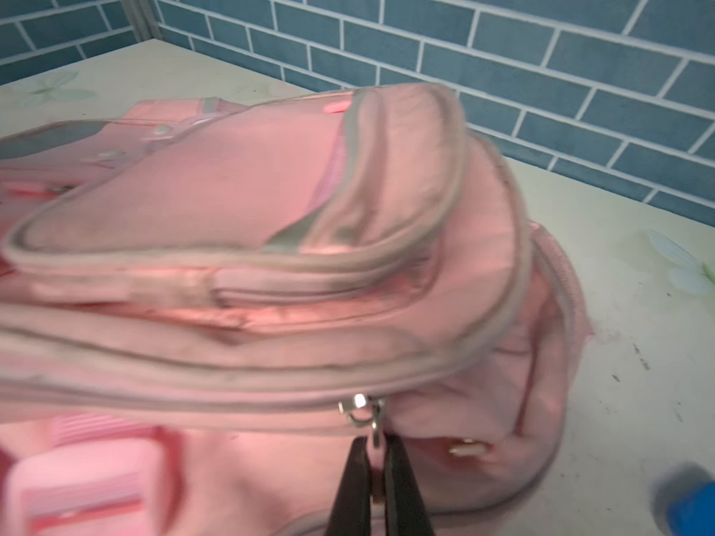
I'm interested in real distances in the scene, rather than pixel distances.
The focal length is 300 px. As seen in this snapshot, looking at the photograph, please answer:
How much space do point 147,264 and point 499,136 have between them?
0.470m

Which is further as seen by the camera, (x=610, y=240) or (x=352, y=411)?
(x=610, y=240)

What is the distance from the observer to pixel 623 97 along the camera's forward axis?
33.6 centimetres

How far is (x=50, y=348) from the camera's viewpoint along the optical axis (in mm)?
78

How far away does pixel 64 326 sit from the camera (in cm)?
8.0

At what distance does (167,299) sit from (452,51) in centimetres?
45.2

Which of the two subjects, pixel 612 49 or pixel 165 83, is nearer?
pixel 612 49

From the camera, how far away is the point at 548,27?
335 mm

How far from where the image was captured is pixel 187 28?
1.981 feet

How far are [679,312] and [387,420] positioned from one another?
33.7cm

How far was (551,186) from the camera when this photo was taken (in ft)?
1.221

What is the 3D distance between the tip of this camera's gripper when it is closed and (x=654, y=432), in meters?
0.235

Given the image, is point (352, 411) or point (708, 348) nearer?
point (352, 411)

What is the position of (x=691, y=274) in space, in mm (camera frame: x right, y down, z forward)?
(342, 6, 289)

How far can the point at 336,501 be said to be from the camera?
6.7 cm

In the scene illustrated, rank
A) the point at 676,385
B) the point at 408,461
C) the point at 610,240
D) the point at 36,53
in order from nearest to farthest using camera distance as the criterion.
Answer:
the point at 408,461
the point at 676,385
the point at 610,240
the point at 36,53

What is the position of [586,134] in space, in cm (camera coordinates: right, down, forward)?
(29.3, -15.9, 37.5)

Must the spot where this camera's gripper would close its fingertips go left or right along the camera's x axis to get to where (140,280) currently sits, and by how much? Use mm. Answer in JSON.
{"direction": "left", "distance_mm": 59}

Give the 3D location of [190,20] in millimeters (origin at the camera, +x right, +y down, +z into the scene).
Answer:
(-304, -423, 589)

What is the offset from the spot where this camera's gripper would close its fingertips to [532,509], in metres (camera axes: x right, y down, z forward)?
(0.100, 0.080, 0.076)

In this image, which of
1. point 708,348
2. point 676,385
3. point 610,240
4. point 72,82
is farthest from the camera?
point 72,82

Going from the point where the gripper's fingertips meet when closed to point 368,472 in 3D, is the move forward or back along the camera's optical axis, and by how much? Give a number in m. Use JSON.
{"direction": "back", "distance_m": 0.017}

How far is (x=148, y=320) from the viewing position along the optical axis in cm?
8.2

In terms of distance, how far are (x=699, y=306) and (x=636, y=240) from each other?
0.271 ft

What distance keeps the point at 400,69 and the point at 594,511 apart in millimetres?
498

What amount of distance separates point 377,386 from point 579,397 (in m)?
0.212

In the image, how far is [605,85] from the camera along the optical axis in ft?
1.108
